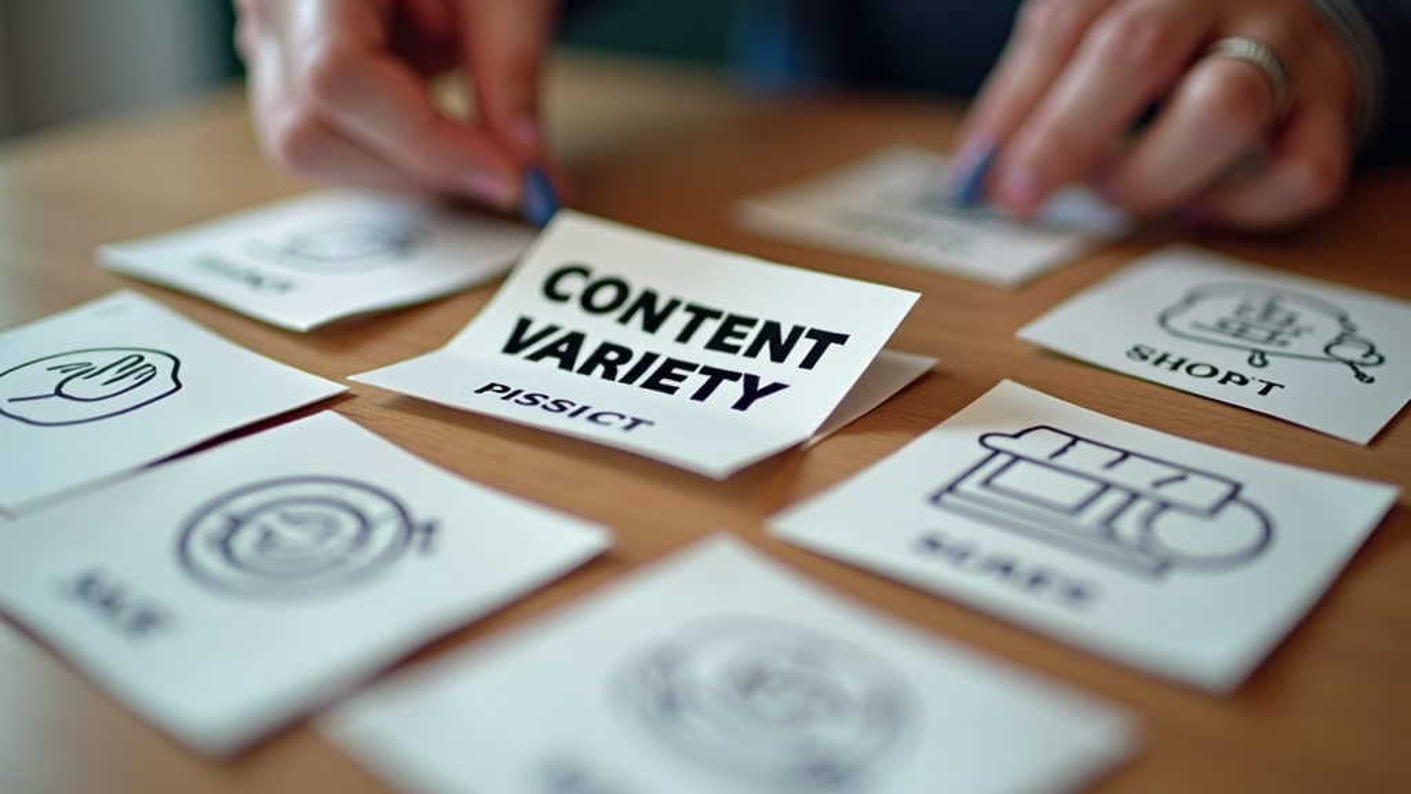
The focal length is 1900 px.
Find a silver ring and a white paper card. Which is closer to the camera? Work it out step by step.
Silver ring: pixel (1261, 64), depth ~ 41.4 cm
White paper card: pixel (1100, 534), depth ~ 27.7 cm
Compare the depths: 27.7 < 41.4
Closer to the camera: white paper card
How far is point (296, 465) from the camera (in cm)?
29.4
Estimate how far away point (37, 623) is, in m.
0.260
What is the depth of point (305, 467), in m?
0.293
